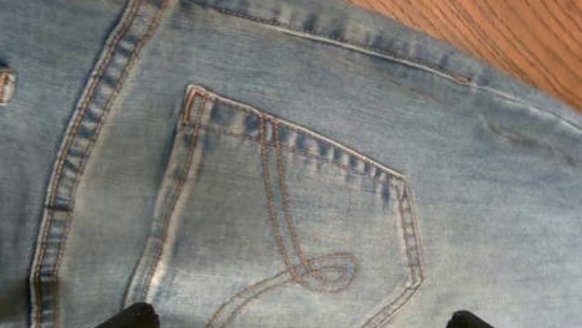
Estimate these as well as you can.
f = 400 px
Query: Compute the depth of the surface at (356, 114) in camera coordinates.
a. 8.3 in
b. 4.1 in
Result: a
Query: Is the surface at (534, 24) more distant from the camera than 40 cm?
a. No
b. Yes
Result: a
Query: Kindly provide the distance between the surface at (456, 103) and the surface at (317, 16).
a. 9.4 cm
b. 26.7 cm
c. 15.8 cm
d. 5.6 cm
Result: a
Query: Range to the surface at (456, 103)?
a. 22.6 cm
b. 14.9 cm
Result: a
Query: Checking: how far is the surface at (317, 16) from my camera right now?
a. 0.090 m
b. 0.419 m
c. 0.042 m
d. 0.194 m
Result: d
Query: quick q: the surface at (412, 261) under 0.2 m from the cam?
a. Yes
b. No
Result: b
